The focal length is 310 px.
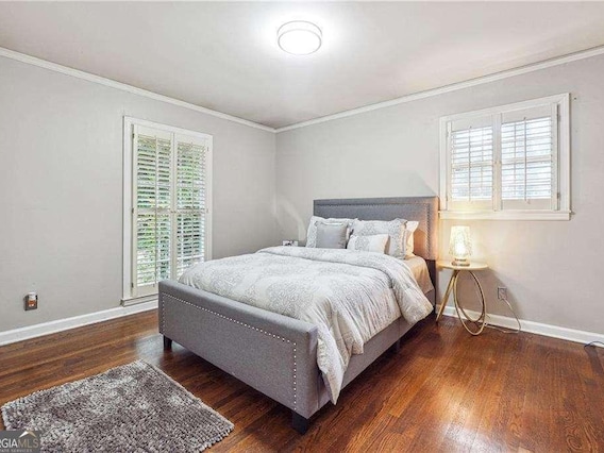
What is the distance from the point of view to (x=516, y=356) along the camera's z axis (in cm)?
241

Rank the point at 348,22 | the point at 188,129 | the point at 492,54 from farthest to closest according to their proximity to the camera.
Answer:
the point at 188,129 → the point at 492,54 → the point at 348,22

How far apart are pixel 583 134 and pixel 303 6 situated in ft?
8.60

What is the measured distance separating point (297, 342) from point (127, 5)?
97.7 inches

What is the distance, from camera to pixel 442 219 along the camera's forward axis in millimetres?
3424

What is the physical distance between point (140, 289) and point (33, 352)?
43.8 inches

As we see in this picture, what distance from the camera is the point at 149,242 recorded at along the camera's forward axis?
365 centimetres

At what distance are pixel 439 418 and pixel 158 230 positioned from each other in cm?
336

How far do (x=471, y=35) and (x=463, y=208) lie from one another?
1648 millimetres

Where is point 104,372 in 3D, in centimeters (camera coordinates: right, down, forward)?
(-139, 104, 224)

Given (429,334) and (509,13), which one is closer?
(509,13)

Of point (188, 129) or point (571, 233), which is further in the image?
point (188, 129)

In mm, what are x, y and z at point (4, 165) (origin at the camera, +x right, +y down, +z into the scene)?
(-2568, -530, 2763)

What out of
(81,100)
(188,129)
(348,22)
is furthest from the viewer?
(188,129)

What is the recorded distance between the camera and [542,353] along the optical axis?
2463 millimetres

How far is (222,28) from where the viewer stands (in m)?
2.37

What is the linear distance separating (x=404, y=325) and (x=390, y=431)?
1073mm

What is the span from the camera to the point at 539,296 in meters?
2.86

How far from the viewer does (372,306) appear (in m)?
2.08

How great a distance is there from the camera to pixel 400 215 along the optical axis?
142 inches

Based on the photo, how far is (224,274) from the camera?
2333 mm

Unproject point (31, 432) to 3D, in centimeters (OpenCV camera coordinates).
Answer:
(-137, 104, 161)
